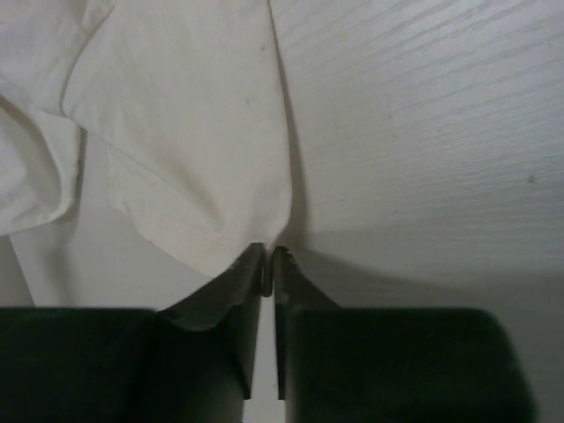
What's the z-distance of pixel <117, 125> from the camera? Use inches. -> Approximately 8.1 inches.
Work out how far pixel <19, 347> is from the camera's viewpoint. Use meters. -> Somewhere near 0.031 meters.
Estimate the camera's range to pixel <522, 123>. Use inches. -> The depth is 3.3 inches.
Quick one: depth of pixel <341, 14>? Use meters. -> I'd estimate 0.105 meters.
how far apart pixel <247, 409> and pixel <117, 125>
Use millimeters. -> Roughly 195 millimeters.
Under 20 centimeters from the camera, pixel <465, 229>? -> yep
